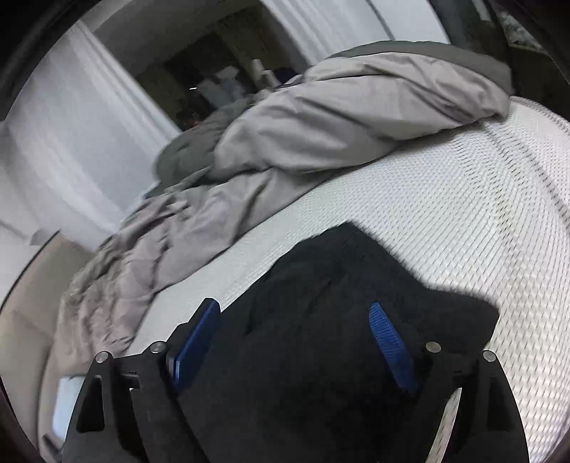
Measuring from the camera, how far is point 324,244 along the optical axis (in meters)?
0.310

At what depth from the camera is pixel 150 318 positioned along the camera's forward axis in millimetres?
490

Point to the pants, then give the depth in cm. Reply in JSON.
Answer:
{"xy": [338, 303], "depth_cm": 22.7}

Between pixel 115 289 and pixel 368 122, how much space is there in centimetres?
85.2

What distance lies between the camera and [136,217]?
585 mm

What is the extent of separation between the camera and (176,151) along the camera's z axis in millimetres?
577

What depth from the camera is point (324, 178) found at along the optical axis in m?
0.435

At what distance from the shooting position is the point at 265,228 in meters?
0.455

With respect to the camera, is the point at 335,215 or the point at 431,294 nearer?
the point at 431,294

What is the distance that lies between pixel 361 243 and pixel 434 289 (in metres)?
0.120

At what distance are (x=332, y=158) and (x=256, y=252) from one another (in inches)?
9.03

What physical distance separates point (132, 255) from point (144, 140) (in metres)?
1.122

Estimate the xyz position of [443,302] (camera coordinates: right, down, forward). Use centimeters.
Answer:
(14.7, 6.1, 16.6)

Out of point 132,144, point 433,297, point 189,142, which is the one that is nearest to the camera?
point 433,297

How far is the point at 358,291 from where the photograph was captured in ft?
0.750

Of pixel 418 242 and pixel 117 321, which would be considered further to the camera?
pixel 117 321

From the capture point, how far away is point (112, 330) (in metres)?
0.486

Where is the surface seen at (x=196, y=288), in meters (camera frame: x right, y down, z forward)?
(-0.219, 0.112, 0.465)
